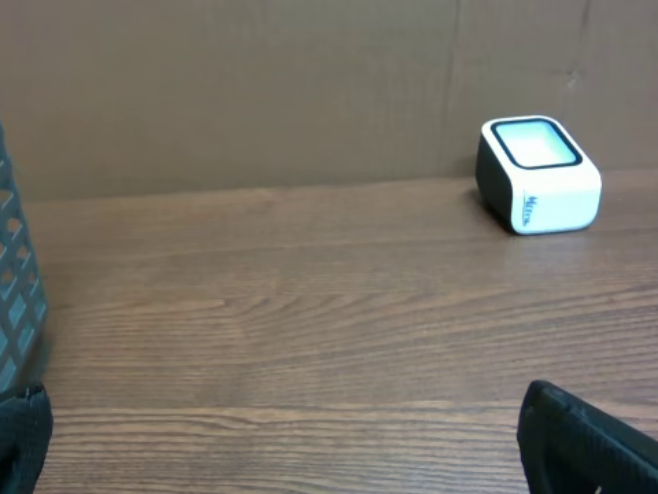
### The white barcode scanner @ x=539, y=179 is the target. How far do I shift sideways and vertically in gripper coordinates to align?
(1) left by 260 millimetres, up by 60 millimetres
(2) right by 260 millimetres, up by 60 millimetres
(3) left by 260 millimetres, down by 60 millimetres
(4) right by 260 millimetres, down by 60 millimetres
(4) right by 260 millimetres, down by 60 millimetres

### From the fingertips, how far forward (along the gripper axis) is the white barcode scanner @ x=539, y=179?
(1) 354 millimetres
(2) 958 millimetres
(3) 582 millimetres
(1) 354 millimetres

